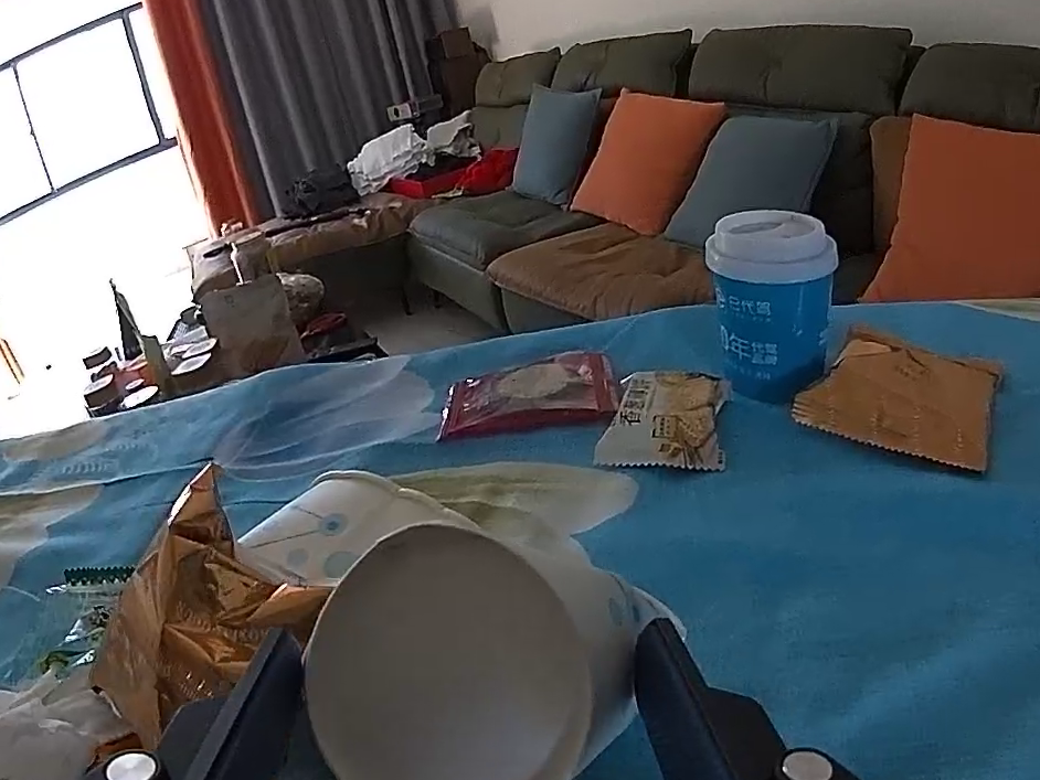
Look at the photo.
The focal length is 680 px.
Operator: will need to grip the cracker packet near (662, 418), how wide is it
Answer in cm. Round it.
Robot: Roughly 4 centimeters
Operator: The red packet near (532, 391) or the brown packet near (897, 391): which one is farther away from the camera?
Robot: The red packet
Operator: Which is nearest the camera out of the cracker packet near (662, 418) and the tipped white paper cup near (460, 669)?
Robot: The tipped white paper cup
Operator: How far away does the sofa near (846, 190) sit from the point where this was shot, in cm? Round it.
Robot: Roughly 111 centimeters
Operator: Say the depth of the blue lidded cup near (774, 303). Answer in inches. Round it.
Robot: Roughly 10 inches
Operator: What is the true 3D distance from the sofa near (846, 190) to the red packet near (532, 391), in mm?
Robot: Roughly 1196 millimeters
